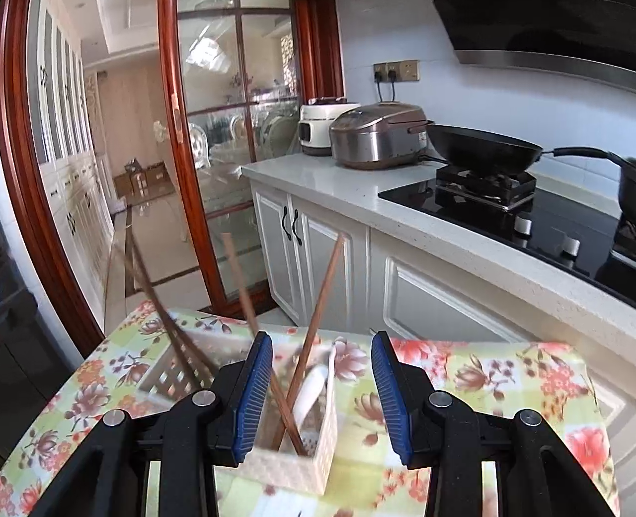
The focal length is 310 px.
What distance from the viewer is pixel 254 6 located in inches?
43.86

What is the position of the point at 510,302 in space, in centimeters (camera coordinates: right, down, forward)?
(31.6, 7.1, 42.9)

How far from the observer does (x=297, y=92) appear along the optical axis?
144.0 cm

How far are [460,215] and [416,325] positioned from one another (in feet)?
0.89

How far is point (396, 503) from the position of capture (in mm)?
223

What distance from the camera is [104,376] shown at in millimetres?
390

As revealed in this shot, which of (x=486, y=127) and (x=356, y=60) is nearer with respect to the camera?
(x=486, y=127)

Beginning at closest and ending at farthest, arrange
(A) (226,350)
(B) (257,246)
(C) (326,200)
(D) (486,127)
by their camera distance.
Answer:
(A) (226,350) < (C) (326,200) < (D) (486,127) < (B) (257,246)

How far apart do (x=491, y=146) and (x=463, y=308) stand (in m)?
0.34

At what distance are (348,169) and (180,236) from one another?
7.552 ft

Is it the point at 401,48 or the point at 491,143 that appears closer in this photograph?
the point at 491,143

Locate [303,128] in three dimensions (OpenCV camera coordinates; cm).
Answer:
(-6.1, -55.9, 123.8)

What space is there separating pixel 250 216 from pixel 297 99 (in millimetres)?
676

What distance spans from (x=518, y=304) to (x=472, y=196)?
331 mm

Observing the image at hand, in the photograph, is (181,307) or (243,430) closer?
(243,430)

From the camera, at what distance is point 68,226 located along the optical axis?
137.8 centimetres

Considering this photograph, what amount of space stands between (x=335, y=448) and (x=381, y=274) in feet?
1.62

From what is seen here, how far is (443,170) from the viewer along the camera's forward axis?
70.7cm

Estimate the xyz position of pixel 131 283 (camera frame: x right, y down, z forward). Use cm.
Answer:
(-145.8, 18.7, 207.7)

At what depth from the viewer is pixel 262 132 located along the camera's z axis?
144.2 cm

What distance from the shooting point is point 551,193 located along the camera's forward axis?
27.42 inches

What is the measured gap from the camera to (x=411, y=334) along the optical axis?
0.71 m

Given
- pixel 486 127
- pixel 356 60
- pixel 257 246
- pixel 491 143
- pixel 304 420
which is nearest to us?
pixel 304 420
